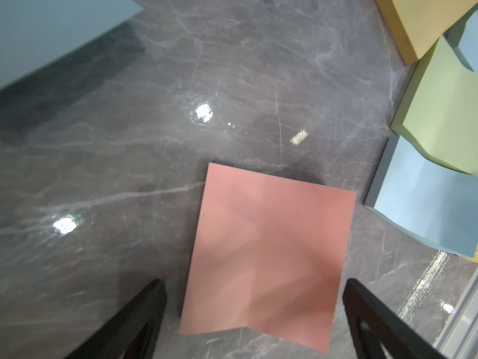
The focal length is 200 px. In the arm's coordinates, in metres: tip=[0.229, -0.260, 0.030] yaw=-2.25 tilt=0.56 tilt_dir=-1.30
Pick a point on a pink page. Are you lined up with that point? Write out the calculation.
Pink page: at (272, 232)
Where the gripper would land: (254, 287)
Gap right in the image ≈ 0.009 m
Gap up in the image ≈ 0.024 m
Image right, in the arm's axes = (cos(yaw), sin(yaw)) = (cos(-2.25), sin(-2.25)) = (-0.628, -0.778)
Image up, in the arm's axes = (-sin(yaw), cos(yaw)) = (0.778, -0.628)
Move = gap right · image right + gap up · image up = 0.009 · (-0.628, -0.778) + 0.024 · (0.778, -0.628) = (0.013, -0.022) m
Target = tip + move = (0.229, -0.260) + (0.013, -0.022) = (0.242, -0.282) m
Distance to move = √(0.013² + (-0.022)²) = 0.026 m
Lined up (within 0.02 m)? 0.026 ≥ 0.02, so no
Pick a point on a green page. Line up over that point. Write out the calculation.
Green page: at (454, 106)
Where the gripper would land: (254, 287)
Gap right in the image ≈ 0.163 m
Gap up in the image ≈ 0.098 m
Image right, in the arm's axes = (cos(yaw), sin(yaw)) = (cos(-2.25), sin(-2.25)) = (-0.628, -0.778)
Image up, in the arm's axes = (-sin(yaw), cos(yaw)) = (0.778, -0.628)
Move = gap right · image right + gap up · image up = 0.163 · (-0.628, -0.778) + 0.098 · (0.778, -0.628) = (-0.026, -0.188) m
Target = tip + move = (0.229, -0.260) + (-0.026, -0.188) = (0.203, -0.448) m
Distance to move = √((-0.026)² + (-0.188)²) = 0.190 m
Lined up before moving (within 0.02 m)? 0.190 ≥ 0.02, so no
